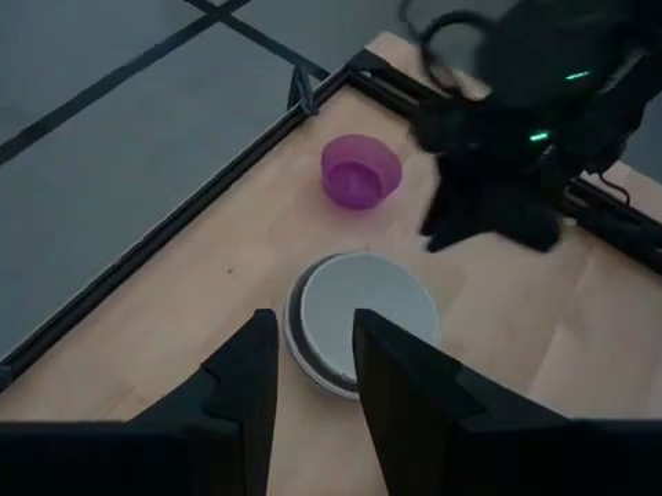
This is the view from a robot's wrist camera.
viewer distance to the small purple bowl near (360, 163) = 0.703 meters
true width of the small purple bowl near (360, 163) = 0.122 meters
